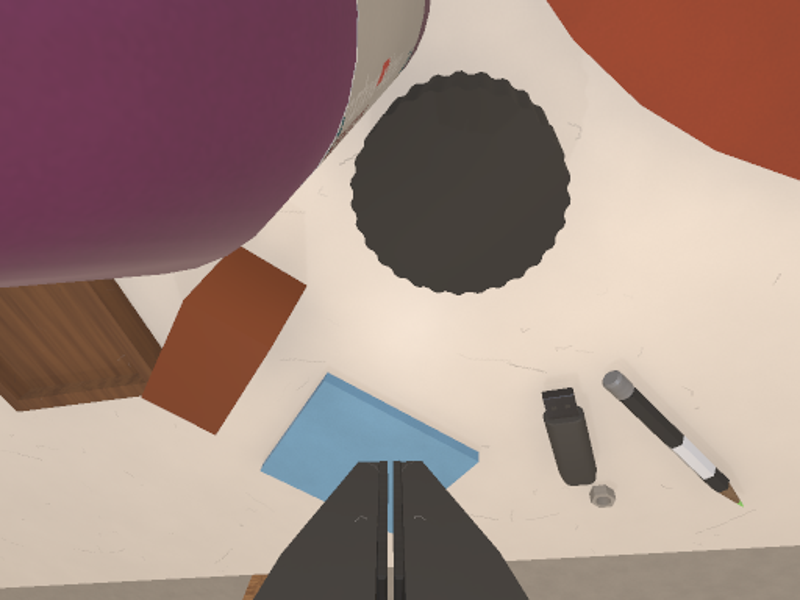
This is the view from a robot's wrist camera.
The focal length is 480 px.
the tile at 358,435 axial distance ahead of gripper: 9.9 centimeters
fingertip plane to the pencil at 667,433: 7.2 centimeters
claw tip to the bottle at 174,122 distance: 8.3 centimeters
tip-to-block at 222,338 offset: 5.4 centimeters to the left, 0.0 centimeters up, 6.0 centimeters forward
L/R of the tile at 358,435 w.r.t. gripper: left
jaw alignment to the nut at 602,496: 9.6 centimeters to the right, 9.7 centimeters down
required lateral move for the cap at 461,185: right
